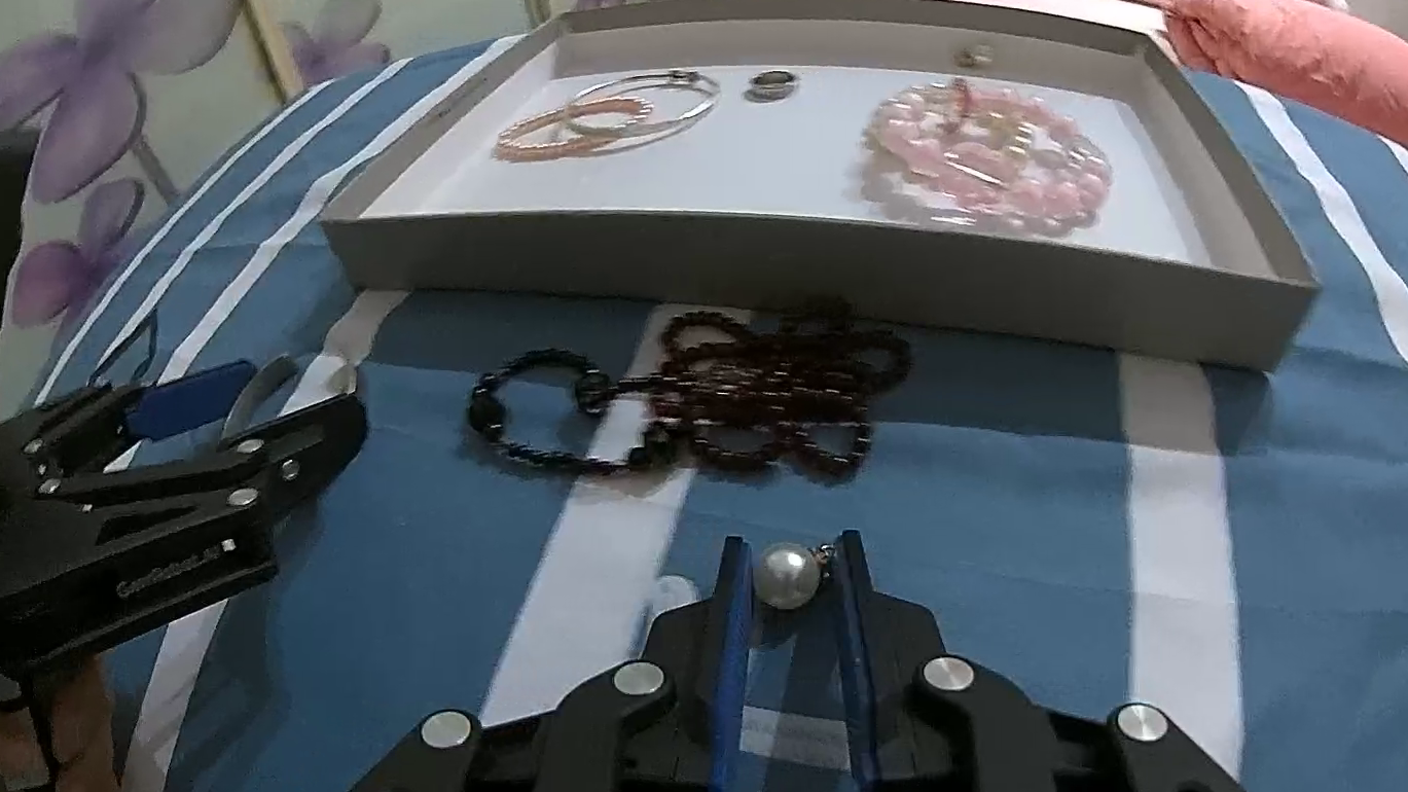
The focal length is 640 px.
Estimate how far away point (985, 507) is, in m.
0.14
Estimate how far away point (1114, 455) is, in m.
0.14
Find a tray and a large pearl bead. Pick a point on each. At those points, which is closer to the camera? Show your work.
Tray: pixel (442, 222), depth ≈ 16.9 cm
Large pearl bead: pixel (785, 571), depth ≈ 12.0 cm
Depths: 12.0 < 16.9
Answer: large pearl bead
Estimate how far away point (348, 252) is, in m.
0.19
